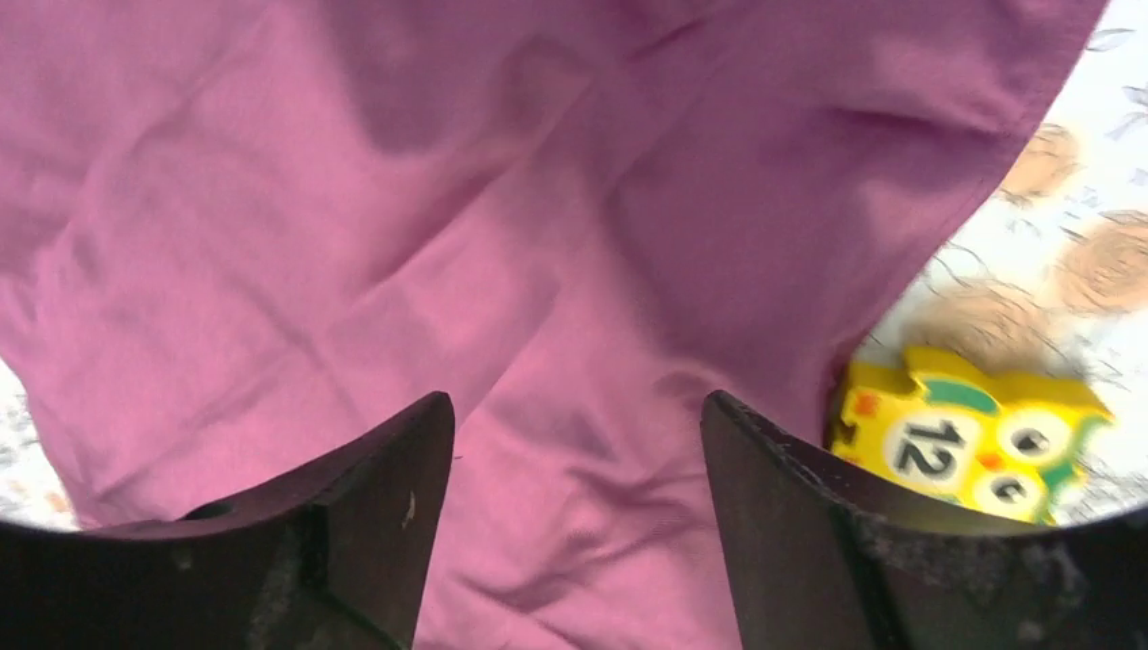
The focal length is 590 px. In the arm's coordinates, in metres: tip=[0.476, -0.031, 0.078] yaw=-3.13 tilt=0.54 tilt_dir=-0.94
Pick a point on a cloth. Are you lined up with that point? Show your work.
Cloth: pixel (571, 210)
Spot straight below the gripper: (646, 297)
Error right in the image ≈ -0.028 m
Error up in the image ≈ 0.030 m
Image right, in the arm's axes = (cos(yaw), sin(yaw)) = (cos(-3.13), sin(-3.13)) = (-1.000, -0.012)
Image up, in the arm's axes = (-sin(yaw), cos(yaw)) = (0.012, -1.000)
Move = error right × image right + error up × image up = -0.028 × (-1.000, -0.012) + 0.030 × (0.012, -1.000) = (0.028, -0.030) m
New position = tip + move = (0.476, -0.031) + (0.028, -0.030) = (0.504, -0.061) m
Distance to move = √(0.028² + (-0.030)²) = 0.041 m
Lined up (within 0.02 m)? 0.041 ≥ 0.02, so no
